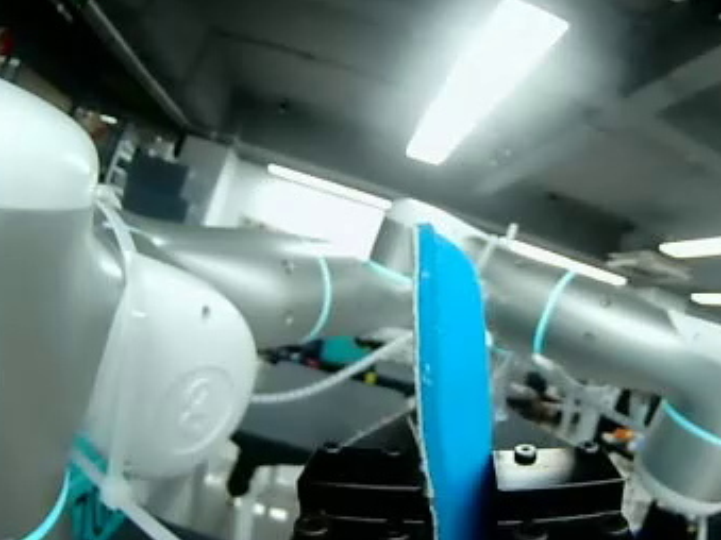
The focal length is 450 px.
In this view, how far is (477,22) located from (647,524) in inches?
123.10

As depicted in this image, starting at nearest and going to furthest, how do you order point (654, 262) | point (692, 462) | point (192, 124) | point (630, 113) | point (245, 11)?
point (692, 462) → point (630, 113) → point (245, 11) → point (654, 262) → point (192, 124)

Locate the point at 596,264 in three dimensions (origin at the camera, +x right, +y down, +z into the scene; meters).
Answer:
(3.363, -0.057, 5.821)

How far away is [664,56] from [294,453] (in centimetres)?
283.1

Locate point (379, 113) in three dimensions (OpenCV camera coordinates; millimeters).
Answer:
(180, -1862, 5171)

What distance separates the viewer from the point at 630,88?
2.40 metres

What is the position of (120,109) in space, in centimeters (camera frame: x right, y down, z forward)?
(-359.9, -217.9, 553.6)

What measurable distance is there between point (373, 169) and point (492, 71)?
4.08m

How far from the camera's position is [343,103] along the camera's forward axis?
204.80 inches

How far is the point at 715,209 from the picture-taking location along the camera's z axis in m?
3.98

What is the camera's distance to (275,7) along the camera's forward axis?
11.460 feet

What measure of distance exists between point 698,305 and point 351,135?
595.2 centimetres

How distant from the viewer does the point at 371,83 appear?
446.4 cm

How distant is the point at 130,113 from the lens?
18.378 ft

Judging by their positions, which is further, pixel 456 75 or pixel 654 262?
pixel 654 262

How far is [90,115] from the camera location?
3358mm

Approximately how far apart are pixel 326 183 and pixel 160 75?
107.87 inches

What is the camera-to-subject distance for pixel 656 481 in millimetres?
335

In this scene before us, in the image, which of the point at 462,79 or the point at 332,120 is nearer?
the point at 462,79

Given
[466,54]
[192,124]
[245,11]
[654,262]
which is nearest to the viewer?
[466,54]

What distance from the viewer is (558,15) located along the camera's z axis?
4.655ft

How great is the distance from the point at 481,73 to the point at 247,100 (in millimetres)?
4765

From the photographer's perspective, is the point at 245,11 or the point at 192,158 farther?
the point at 192,158
